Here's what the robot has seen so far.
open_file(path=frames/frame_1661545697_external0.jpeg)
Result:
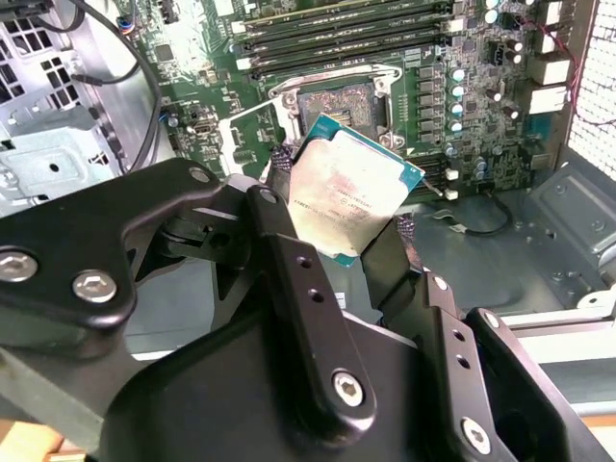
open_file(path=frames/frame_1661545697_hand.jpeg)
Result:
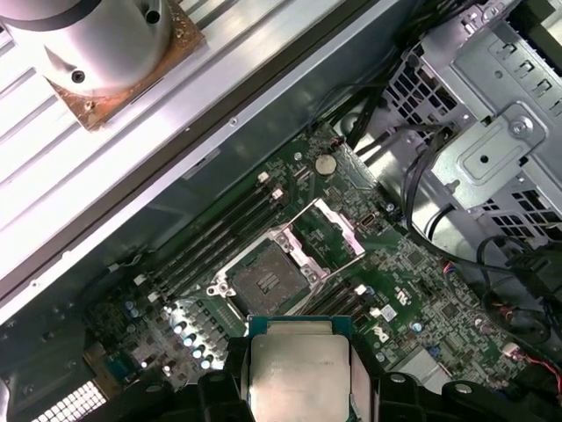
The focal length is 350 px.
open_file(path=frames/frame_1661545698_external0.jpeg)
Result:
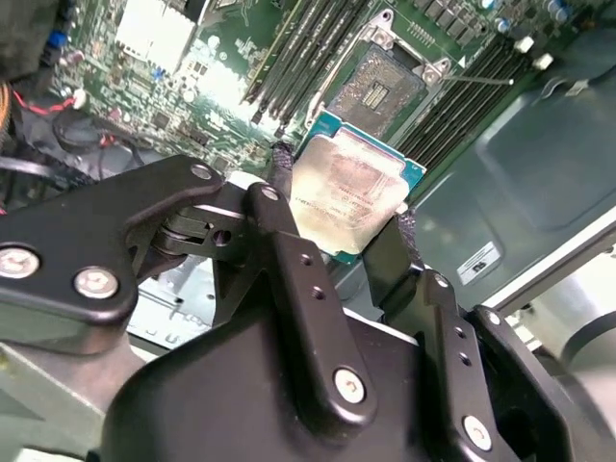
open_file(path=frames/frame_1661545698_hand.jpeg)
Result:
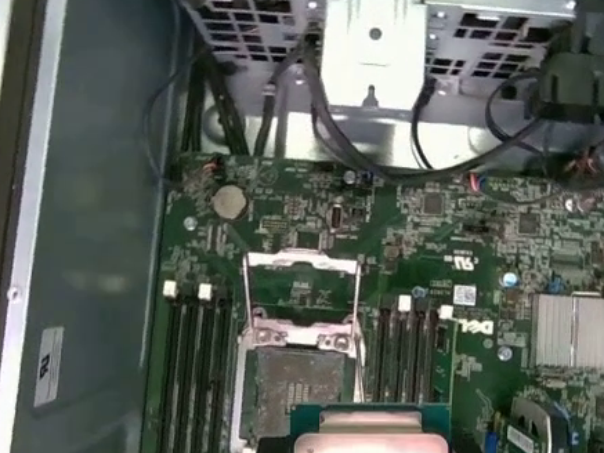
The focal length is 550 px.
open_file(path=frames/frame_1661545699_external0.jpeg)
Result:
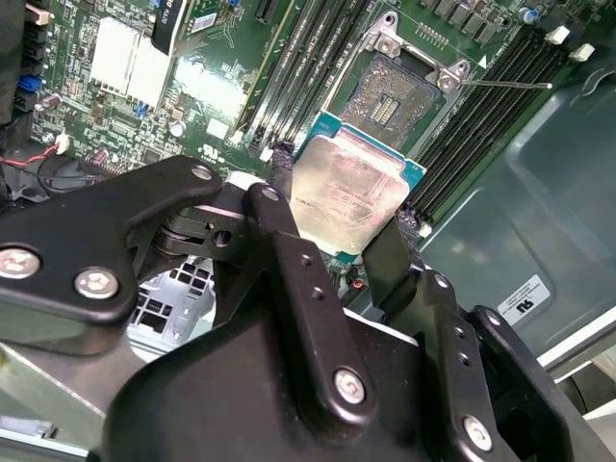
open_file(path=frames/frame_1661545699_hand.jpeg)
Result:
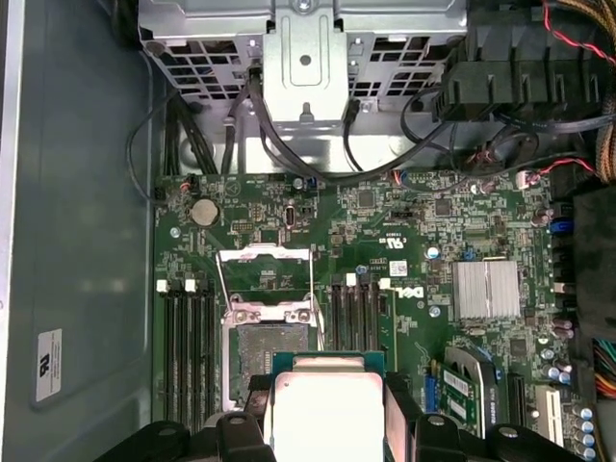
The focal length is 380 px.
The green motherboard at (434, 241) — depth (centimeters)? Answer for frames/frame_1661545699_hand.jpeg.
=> The green motherboard at (434, 241) has a depth from the camera of 28.9 centimeters.
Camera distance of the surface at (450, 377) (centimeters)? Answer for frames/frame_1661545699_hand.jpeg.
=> The camera sees the surface at (450, 377) at a depth of 24.3 centimeters.
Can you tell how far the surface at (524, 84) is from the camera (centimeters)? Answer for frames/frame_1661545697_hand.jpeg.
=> From where the picture was taken, the surface at (524, 84) is about 25.6 centimeters away.
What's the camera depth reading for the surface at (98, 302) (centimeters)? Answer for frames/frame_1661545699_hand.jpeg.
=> The camera sees the surface at (98, 302) at a depth of 21.7 centimeters.
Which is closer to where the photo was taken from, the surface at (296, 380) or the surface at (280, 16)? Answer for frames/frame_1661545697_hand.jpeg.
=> Comparing the surface at (296, 380) and the surface at (280, 16), the smaller distance from the camera belongs to the surface at (296, 380).
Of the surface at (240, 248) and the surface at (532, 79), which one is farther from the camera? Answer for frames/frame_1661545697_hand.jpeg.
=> Between the surface at (532, 79) and the surface at (240, 248), the greater distance from the camera belongs to the surface at (240, 248).
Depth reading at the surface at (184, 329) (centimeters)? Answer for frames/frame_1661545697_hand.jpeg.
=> Along the camera's viewing axis, the surface at (184, 329) is 32.6 centimeters out.
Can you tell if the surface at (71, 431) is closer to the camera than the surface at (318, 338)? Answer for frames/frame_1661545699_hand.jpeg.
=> yes
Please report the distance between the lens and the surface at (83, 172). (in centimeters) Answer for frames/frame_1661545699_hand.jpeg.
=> The distance from the camera to the surface at (83, 172) comes out to 20.1 centimeters.
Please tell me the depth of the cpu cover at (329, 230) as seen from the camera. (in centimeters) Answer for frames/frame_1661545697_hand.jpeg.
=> Measured from the camera, the cpu cover at (329, 230) is 33.3 centimeters away.
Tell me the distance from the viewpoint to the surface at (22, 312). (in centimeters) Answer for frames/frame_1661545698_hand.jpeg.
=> The image puts the surface at (22, 312) at a depth of 18.7 centimeters.
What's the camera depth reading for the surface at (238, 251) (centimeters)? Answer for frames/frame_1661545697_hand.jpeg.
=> The surface at (238, 251) appears at a camera distance of 33.1 centimeters.
